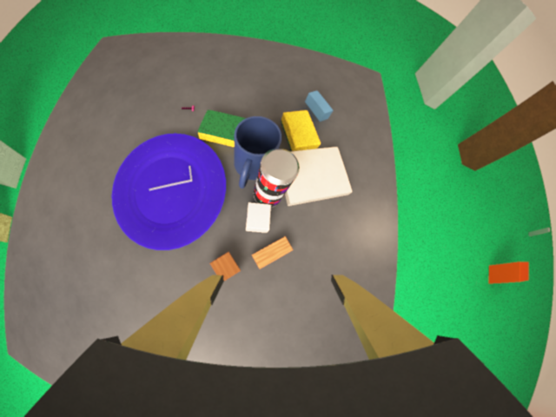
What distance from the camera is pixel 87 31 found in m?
1.146

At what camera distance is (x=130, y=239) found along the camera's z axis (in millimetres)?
365

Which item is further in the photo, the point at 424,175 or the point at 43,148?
the point at 424,175

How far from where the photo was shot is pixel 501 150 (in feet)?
3.563

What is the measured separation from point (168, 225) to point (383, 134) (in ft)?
1.741

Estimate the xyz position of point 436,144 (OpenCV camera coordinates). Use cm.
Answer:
(117.1, -47.1, 139.6)

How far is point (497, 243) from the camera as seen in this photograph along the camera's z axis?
1.327 metres

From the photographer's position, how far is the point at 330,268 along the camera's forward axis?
41.9cm

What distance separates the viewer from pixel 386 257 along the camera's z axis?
17.52 inches

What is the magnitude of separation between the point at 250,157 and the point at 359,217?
25.3 cm

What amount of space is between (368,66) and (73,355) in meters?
2.152

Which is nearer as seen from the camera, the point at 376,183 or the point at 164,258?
the point at 164,258

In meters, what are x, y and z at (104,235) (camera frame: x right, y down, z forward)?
(-0.330, 0.052, 0.355)

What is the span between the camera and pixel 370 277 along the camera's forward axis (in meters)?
0.428

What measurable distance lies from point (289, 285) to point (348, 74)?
571mm

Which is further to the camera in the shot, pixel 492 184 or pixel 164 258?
pixel 492 184

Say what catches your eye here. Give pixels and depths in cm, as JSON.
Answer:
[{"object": "box", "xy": [318, 176], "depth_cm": 43.7}, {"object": "can", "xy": [275, 176], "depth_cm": 29.8}, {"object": "hex key", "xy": [176, 182], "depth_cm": 39.9}, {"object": "mug", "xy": [254, 142], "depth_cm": 43.2}, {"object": "plate", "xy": [172, 204], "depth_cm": 39.1}, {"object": "block", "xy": [225, 266], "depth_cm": 35.3}]

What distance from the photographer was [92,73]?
0.429m
